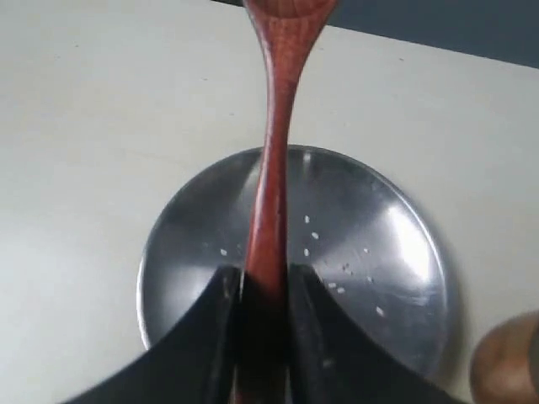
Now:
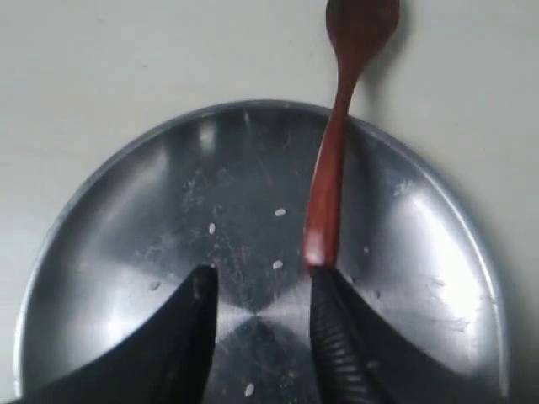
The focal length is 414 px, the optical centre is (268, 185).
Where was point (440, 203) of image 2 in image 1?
[415, 225]
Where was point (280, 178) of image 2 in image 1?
[313, 197]
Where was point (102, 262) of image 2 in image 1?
[194, 232]
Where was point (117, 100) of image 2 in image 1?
[207, 133]
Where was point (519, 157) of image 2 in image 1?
[470, 206]
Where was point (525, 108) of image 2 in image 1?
[478, 176]
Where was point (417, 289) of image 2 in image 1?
[394, 276]
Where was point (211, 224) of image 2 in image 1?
hidden
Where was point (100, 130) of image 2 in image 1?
[194, 151]
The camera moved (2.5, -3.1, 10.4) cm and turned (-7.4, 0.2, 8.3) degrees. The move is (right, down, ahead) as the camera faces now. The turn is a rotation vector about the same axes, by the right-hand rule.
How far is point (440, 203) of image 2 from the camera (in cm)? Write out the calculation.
In image 1: (415, 225)
Lens distortion: small
Corrected for the turn = (415, 225) rotated by (7.4, -0.2, -8.3) degrees = (414, 150)
Shift in y = 150 − 203 = -53 px
Pixels from centre = 150 − 185 = -35 px
Depth = (focal length × move down − pixels from centre × move ahead) ÷ shift = (414 × (-3.1) − (-35) × 10.4) ÷ (-53) = (-1283.4 − (-364)) ÷ (-53) = -919.4 ÷ (-53) = 17.3 cm
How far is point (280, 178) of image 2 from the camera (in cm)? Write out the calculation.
In image 1: (313, 197)
Lens distortion: small
Corrected for the turn = (313, 197) rotated by (7.4, -0.2, -8.3) degrees = (309, 137)
Shift in y = 137 − 178 = -41 px
Pixels from centre = 137 − 185 = -48 px
Depth = (focal length × move down − pixels from centre × move ahead) ÷ shift = (414 × (-3.1) − (-48) × 10.4) ÷ (-41) = (-1283.4 − (-499.2)) ÷ (-41) = -784.2 ÷ (-41) = 19.1 cm
